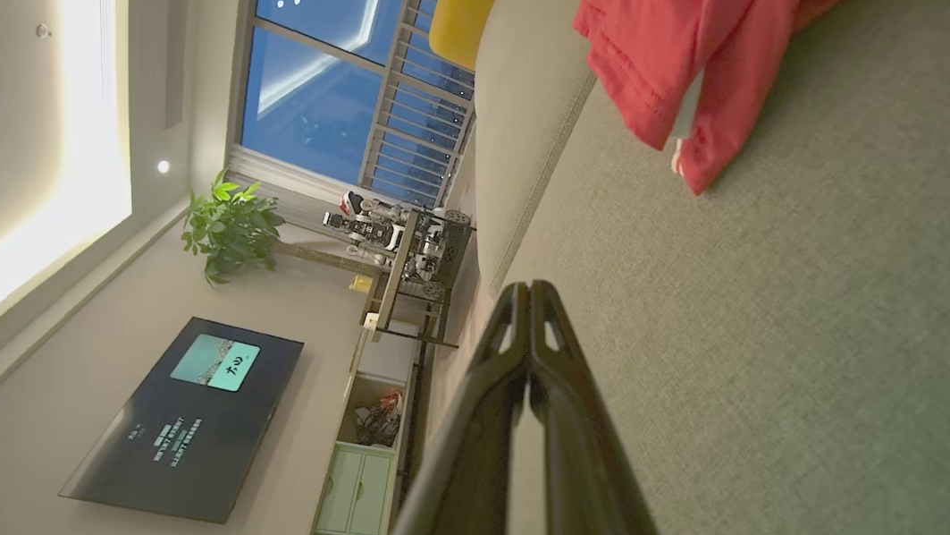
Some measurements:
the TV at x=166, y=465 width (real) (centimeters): 72.9
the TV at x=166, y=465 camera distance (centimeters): 208.2
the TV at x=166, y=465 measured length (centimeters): 105.4
